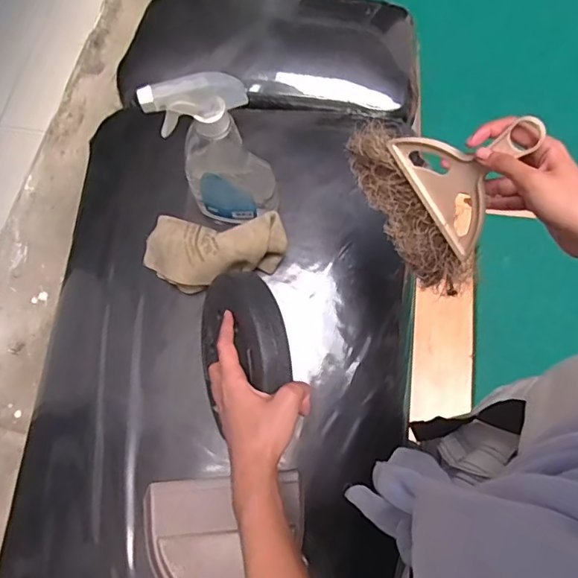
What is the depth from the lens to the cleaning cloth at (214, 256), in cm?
59.4
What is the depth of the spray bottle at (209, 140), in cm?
52.0
